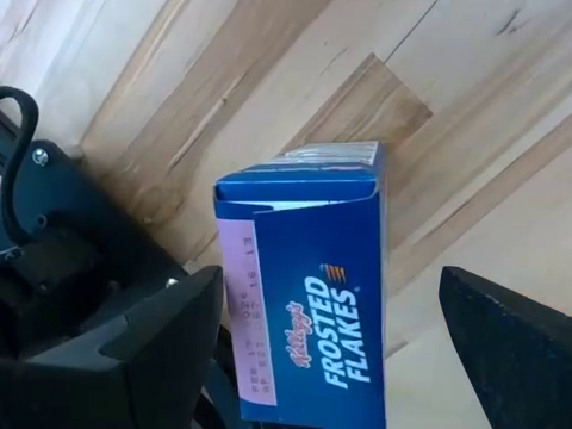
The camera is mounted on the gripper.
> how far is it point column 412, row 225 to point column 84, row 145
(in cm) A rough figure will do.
About 21 cm apart.
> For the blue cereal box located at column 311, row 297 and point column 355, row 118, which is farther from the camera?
Point column 355, row 118.
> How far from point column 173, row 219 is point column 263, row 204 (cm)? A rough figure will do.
Roughly 17 cm in a straight line.
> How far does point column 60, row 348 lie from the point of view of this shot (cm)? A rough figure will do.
It's about 6 cm away.
